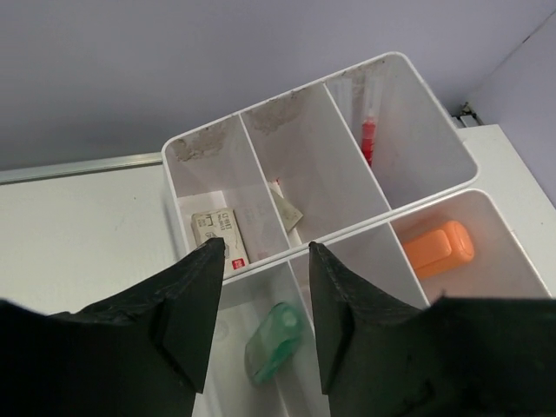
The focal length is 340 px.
From where the picture was taken, the red pen at (368, 138) is about 0.228 meters away.
The range from the camera to the white box at (417, 121) is 0.202 meters.
The point at (364, 12) and the point at (166, 135) differ in depth, and the closer of them is the point at (364, 12).
A string stretched from the red pen at (368, 138) to the white box at (417, 121) would measure 0.034 meters.
In the real scene, the point at (207, 263) and the point at (166, 135) are separated by 0.232 meters, point to point.
